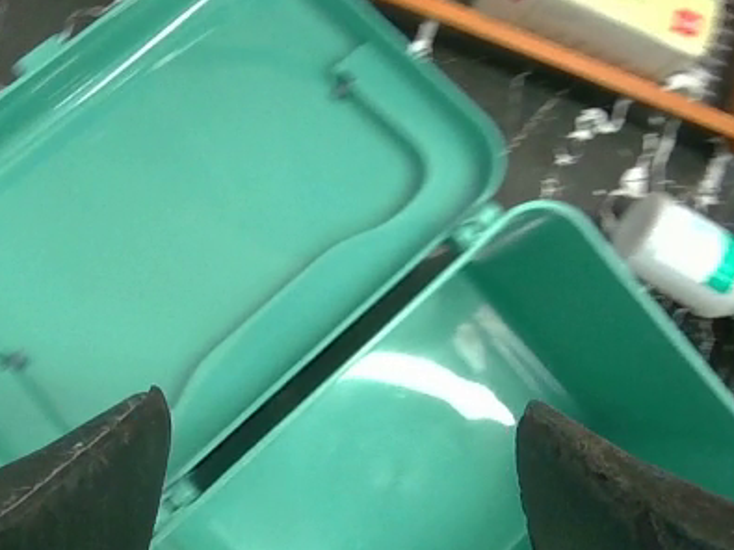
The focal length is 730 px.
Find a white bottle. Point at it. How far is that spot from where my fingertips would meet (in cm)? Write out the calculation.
Where the fingertips would meet: at (338, 413), depth ≈ 14.9 cm
White bottle: at (668, 242), depth ≈ 37.2 cm
Ahead = object depth − fingertip depth = 37.2 − 14.9 = 22.3 cm
Right of the fingertips ≈ 16.6 cm
Down from the fingertips ≈ -5.9 cm
Straight-line distance = √(ahead² + right² + down²) = √(22.3² + 16.6² + (-5.9)²) = 28.4 cm
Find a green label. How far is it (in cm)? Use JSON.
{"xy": [729, 268], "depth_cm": 37.5}
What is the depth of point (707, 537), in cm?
7.8
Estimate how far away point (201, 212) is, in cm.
29.8
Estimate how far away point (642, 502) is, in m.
0.089
